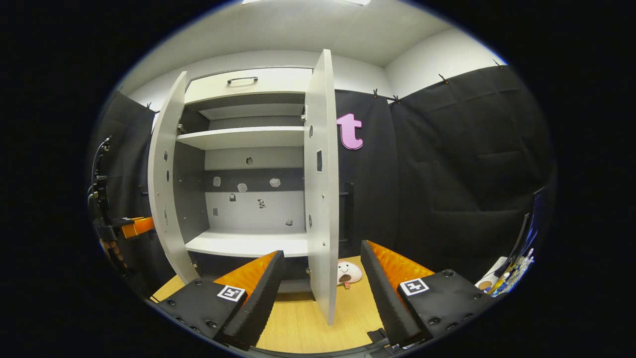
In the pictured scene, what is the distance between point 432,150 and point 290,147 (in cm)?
89.7

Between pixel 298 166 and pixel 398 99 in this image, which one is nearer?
pixel 298 166

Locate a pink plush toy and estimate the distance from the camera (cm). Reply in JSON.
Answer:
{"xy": [348, 272], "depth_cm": 64.8}

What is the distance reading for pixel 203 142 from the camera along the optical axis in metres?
0.481

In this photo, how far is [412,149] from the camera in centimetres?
98.4

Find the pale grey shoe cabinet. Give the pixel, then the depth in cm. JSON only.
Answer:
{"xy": [243, 136], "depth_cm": 48.8}

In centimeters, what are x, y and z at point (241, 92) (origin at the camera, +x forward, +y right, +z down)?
(40.6, -26.2, -34.3)

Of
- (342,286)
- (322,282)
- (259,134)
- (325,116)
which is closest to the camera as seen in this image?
(325,116)

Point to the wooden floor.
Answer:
[298,323]

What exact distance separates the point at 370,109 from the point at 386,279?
4.071ft

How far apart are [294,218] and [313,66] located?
0.780 metres

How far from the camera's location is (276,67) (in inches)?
17.27

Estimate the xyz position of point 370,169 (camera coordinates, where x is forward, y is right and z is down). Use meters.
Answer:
(1.005, 0.340, -0.101)

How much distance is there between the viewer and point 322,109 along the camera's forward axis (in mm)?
256

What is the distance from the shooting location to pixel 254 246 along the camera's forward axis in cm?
50.6

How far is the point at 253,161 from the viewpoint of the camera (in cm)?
69.5

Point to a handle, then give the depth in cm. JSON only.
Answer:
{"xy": [242, 79], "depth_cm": 40.3}

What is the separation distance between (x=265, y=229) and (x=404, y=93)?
1928 mm

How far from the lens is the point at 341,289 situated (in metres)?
0.610

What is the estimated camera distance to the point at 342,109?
3.219 feet

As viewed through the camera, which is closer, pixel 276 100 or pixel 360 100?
pixel 276 100
